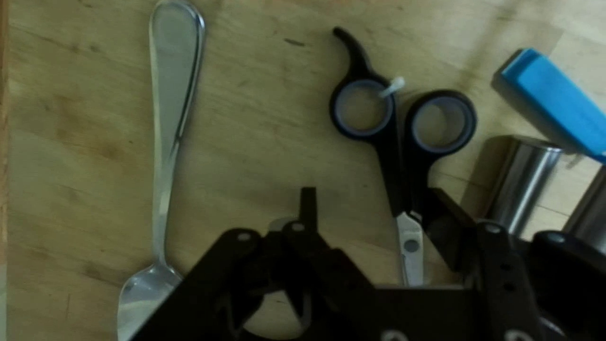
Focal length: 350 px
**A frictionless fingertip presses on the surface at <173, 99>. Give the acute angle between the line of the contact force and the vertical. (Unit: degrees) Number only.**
2

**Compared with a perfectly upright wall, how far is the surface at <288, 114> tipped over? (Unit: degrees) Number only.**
90

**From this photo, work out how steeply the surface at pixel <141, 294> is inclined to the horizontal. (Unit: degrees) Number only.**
23

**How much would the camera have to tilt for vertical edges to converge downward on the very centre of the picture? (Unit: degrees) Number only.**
21

